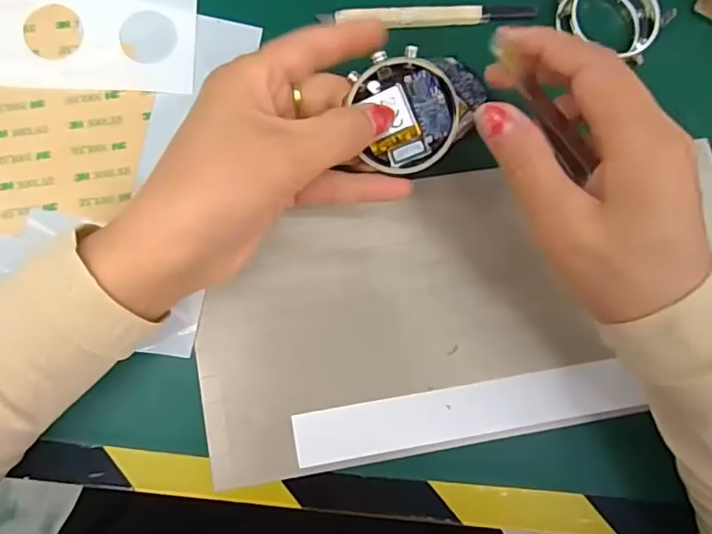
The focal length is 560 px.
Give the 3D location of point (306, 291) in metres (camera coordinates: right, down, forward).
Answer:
(-0.025, 0.012, 0.273)

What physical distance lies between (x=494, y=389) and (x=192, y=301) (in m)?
0.150

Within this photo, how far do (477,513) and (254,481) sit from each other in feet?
0.374

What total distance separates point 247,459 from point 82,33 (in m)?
0.222

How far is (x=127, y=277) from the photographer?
0.613 feet

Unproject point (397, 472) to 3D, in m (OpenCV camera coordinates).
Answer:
(0.018, 0.096, 0.268)

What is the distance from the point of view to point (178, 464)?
0.827ft

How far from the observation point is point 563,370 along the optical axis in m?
0.281

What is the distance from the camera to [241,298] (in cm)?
26.5

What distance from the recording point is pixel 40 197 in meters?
0.251

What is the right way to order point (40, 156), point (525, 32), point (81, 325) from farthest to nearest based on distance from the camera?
point (40, 156)
point (525, 32)
point (81, 325)

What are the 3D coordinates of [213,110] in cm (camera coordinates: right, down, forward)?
(-5.2, -5.7, 19.5)

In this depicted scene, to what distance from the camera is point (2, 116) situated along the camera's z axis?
0.820ft

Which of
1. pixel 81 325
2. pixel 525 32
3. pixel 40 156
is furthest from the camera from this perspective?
pixel 40 156

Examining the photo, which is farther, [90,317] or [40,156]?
[40,156]

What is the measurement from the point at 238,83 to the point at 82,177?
0.107 m

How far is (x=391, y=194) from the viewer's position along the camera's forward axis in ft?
0.772

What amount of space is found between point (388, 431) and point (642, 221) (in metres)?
0.142

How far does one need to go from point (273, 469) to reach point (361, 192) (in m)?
0.133

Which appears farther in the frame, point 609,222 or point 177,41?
point 177,41

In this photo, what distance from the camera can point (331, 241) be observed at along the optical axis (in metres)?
0.277

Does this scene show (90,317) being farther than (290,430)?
No

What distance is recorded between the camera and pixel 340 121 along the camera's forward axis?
0.201 metres
